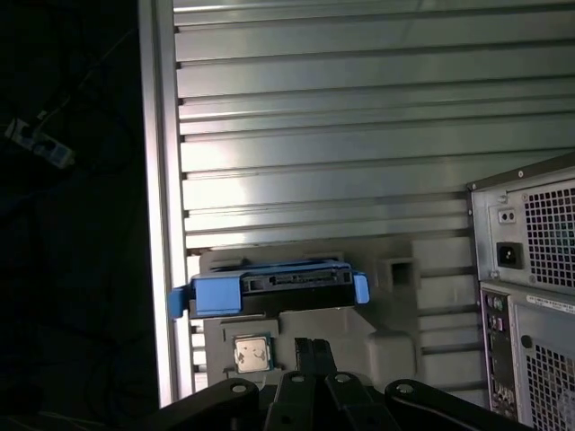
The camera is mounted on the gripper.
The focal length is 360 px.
How far are the silver processor chip @ column 252, row 353 and the disk @ column 270, row 289 from each other? Measure in cm. Digits only.
Answer: 15.9
For a two-finger grasp, how wide is the silver processor chip? Measure in cm. Digits only.
Answer: 3.8
